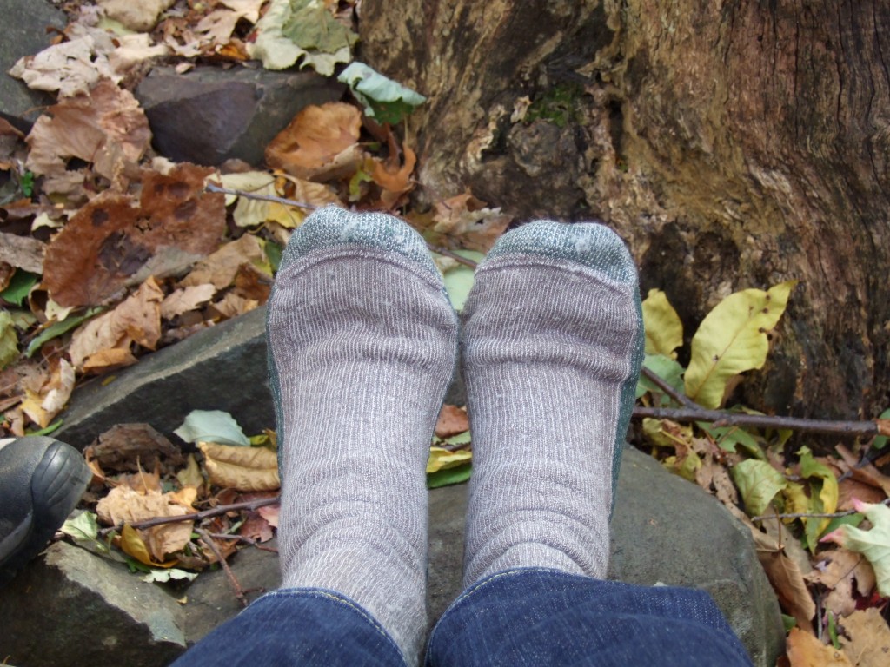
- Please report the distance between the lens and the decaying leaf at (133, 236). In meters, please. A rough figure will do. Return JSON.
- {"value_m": 0.92}
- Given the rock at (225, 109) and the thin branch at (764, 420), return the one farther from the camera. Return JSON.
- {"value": "rock"}
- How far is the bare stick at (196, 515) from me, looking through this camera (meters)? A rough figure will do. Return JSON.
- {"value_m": 0.78}
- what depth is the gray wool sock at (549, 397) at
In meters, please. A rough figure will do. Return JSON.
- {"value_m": 0.76}
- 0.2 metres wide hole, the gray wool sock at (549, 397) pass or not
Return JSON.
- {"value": true}
